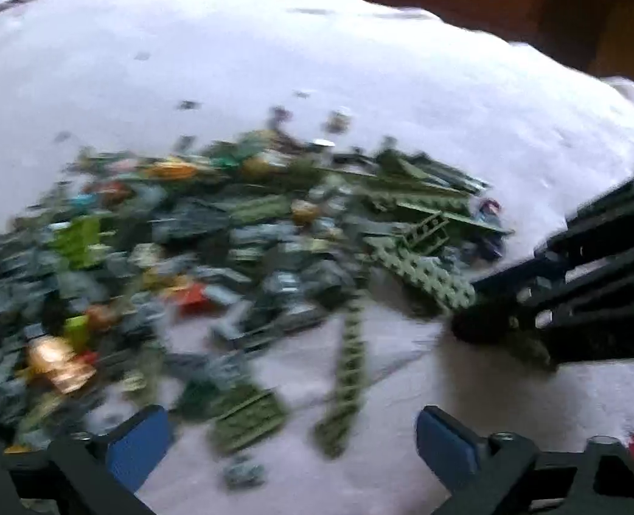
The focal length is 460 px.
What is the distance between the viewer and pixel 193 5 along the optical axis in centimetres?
62.7

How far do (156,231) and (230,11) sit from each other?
47.4 cm

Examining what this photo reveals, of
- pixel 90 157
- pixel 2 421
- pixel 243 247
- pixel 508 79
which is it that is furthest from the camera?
pixel 508 79

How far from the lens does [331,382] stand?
0.662 ft

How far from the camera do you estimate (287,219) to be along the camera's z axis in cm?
26.8

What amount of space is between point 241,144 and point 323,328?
152 mm

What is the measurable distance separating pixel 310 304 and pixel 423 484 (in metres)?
0.104

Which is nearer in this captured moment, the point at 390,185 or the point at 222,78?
the point at 390,185

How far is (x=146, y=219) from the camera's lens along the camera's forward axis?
255 mm

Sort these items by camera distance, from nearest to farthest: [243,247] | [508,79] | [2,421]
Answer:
[2,421] < [243,247] < [508,79]

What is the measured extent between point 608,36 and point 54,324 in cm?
151.6

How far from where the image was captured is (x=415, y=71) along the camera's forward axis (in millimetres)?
418

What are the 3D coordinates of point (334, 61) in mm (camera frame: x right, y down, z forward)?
(19, -202, 435)

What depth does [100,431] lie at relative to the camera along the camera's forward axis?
0.182m

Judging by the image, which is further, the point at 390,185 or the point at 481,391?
the point at 390,185

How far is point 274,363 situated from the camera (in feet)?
0.684

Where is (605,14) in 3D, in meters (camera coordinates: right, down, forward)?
(0.861, -0.747, 1.004)

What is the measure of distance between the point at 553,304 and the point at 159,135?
0.313 metres

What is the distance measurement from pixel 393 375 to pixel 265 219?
119 millimetres

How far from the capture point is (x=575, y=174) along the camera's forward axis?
1.009 ft

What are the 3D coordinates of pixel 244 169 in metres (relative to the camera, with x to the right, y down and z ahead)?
(-0.045, -0.057, 0.283)

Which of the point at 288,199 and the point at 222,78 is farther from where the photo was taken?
the point at 222,78

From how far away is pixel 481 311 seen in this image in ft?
0.655
